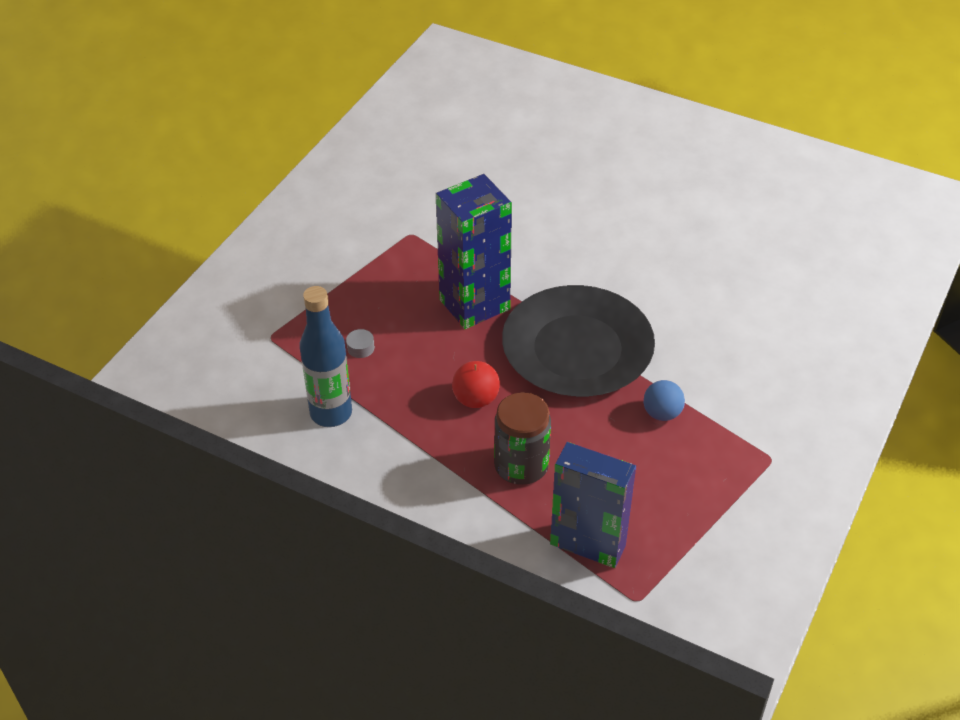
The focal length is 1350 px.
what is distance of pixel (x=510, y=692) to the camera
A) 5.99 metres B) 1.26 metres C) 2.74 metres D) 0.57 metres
B
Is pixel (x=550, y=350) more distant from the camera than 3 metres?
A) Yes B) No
B
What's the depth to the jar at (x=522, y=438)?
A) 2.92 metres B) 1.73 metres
B
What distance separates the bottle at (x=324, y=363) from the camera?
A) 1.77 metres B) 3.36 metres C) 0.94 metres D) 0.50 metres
A
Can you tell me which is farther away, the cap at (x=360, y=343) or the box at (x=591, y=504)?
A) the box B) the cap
B
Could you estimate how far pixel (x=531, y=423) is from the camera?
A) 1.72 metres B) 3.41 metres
A
